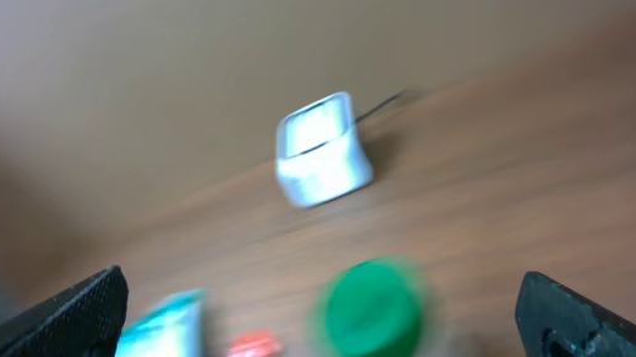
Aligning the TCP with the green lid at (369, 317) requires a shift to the right.
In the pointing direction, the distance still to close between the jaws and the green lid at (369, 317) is 0.084 m.
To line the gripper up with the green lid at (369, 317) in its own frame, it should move 0.024 m to the right and 0.103 m down.
